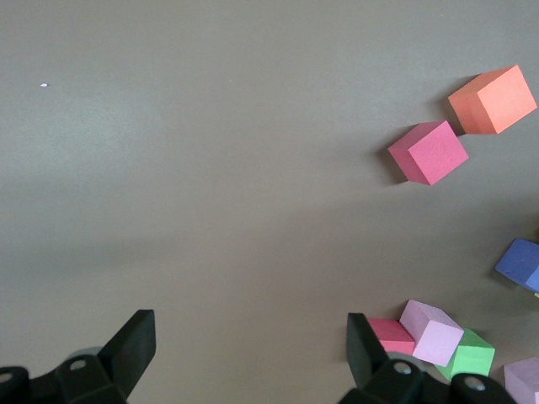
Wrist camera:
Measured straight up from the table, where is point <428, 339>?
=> 6.0 cm
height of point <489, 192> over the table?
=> 0.0 cm
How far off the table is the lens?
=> 45.6 cm
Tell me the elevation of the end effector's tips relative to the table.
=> 30.8 cm
